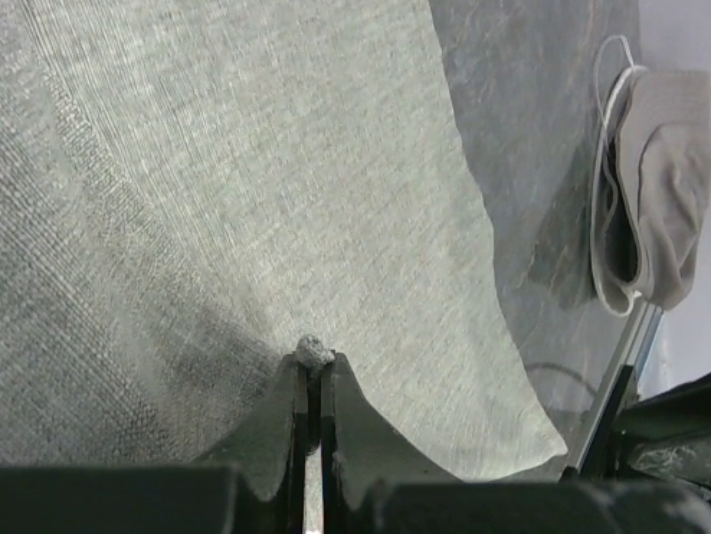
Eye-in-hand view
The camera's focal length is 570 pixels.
How far does the camera sit from point (583, 326)? (Unit: cm) A rough figure will do. Don't use digits. Answer: Forty-six centimetres
How far does the camera sit from point (359, 22)? (Unit: cm) A rough figure will do. Don't use digits. Answer: Twenty-one centimetres
How far does the camera sit from point (196, 330)? (Unit: cm) A rough figure will do. Don't use digits. Answer: Fifteen centimetres
How far does the camera sit from point (465, 334)? (Unit: cm) A rough figure will do. Don't use digits. Answer: Twenty-eight centimetres
How far does the camera sit from point (255, 75)? (Unit: cm) A rough figure will do. Don't use digits. Answer: Sixteen centimetres
